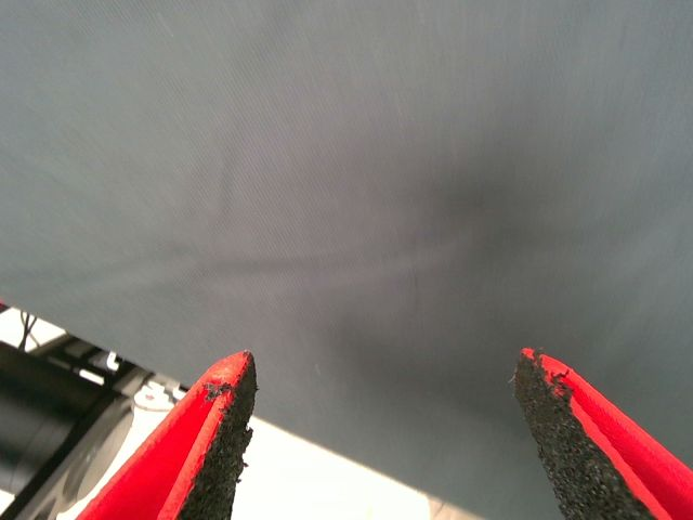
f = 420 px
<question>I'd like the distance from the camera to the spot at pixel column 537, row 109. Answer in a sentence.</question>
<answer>The spot at pixel column 537, row 109 lies at roughly 124 millimeters from the camera.</answer>
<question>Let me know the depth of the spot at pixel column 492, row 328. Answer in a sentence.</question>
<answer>The distance from the camera to the spot at pixel column 492, row 328 is 155 millimeters.</answer>
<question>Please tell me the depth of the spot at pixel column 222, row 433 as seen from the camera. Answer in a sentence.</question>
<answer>The camera is separated from the spot at pixel column 222, row 433 by 73 millimeters.</answer>
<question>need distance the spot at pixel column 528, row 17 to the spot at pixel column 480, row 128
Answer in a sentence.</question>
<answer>The straight-line distance between the spot at pixel column 528, row 17 and the spot at pixel column 480, row 128 is 32 millimeters.</answer>
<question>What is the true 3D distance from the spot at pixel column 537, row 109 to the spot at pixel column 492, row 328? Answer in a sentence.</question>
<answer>The real-world distance between the spot at pixel column 537, row 109 and the spot at pixel column 492, row 328 is approximately 76 millimeters.</answer>
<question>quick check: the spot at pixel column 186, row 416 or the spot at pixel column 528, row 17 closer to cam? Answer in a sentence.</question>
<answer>Of the spot at pixel column 186, row 416 and the spot at pixel column 528, row 17, the one in front from the camera's view is the spot at pixel column 186, row 416.</answer>
